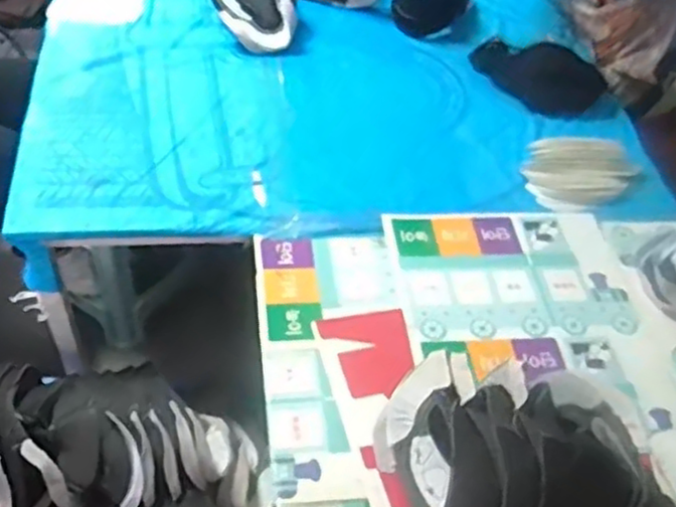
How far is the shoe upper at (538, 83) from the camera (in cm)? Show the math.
Endpoints: (491, 39), (591, 110)
Real span ≈ 25.6 cm
Span in pixels = √((591 − 491)² + (110 − 39)²) = 123 px
Focal length ≈ 720 px
Distance = focal length × real span / span in pixels = 720 × 25.6 / 123 = 149.9 cm
